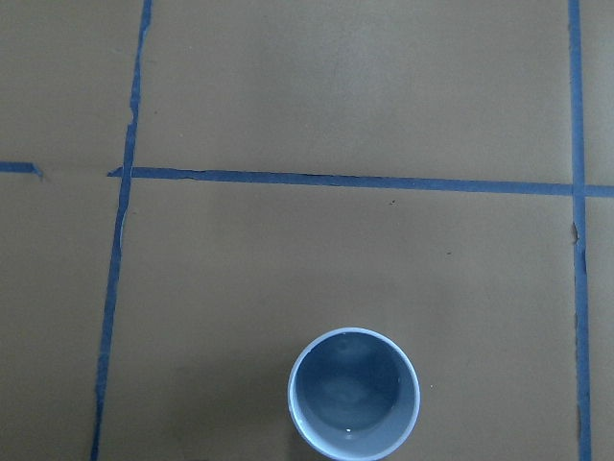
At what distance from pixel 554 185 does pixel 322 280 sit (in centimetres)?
21.8

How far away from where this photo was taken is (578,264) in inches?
14.82

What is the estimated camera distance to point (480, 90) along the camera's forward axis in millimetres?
401

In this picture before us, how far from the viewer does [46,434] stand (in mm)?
376

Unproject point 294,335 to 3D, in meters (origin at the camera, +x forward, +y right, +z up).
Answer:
(0.378, -0.012, -0.091)

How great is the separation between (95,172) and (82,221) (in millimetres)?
46

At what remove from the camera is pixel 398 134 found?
399 millimetres

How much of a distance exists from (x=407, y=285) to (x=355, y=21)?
249mm

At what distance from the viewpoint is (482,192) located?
15.29 inches

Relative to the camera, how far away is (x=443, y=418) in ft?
1.197

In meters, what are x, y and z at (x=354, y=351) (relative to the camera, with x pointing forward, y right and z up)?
(0.362, 0.038, -0.099)

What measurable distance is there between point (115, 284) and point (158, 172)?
0.107m

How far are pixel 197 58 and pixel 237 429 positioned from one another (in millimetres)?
335

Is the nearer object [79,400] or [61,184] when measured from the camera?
[79,400]

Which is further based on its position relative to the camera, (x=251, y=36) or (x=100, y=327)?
(x=251, y=36)

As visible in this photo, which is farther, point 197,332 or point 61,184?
point 61,184

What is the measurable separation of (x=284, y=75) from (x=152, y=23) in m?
0.139

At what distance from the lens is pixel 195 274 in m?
0.389

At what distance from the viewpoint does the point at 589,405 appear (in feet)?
1.183

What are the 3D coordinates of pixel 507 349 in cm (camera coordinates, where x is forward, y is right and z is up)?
(37.0, 16.6, -10.0)

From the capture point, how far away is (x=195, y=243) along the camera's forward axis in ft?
1.289
